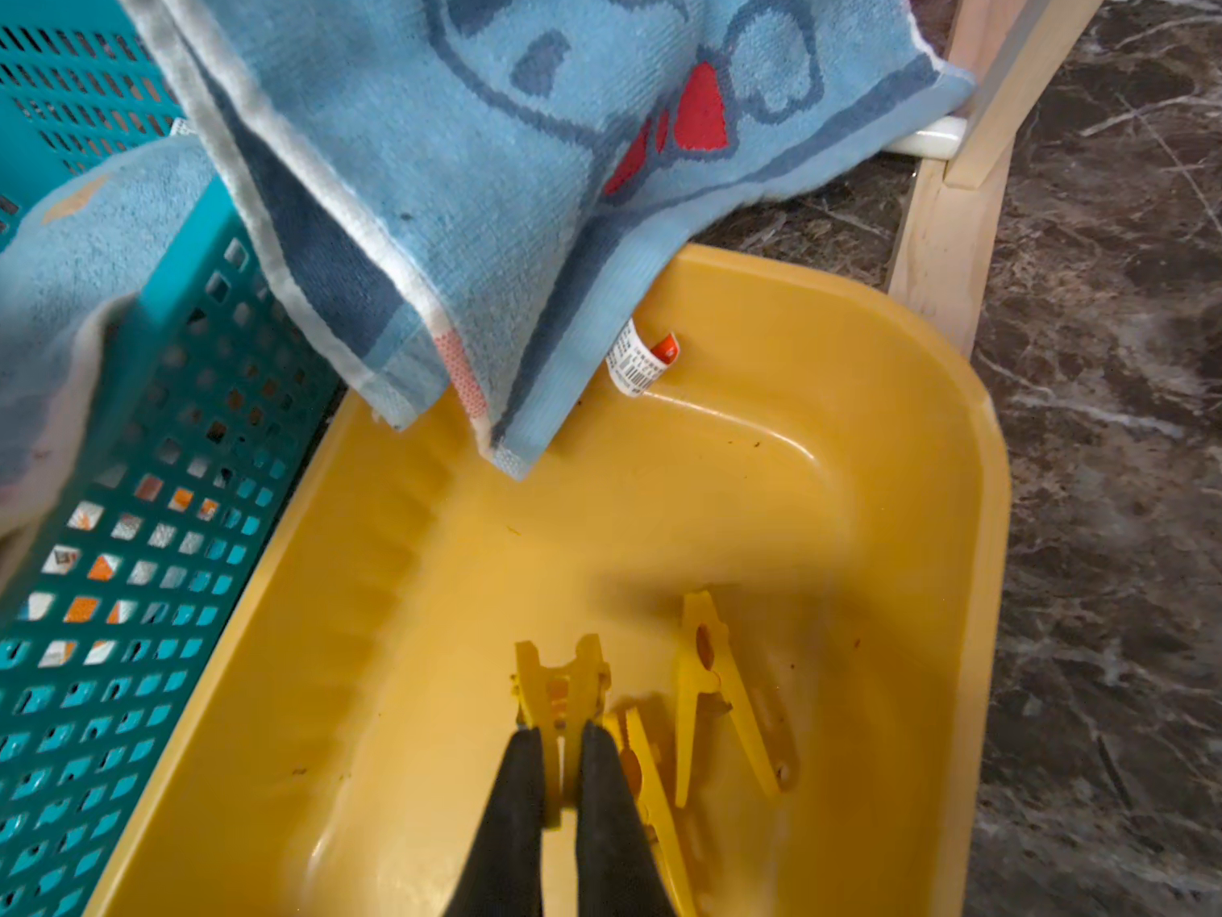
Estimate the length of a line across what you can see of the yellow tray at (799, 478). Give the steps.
Physical size: about 16.9 cm
Opposite edges: (251, 581), (999, 581)
Size in pixels = 999 - 251 = 748 px
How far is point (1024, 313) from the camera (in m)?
0.193
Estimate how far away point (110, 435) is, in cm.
11.6
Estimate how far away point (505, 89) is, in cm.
12.9
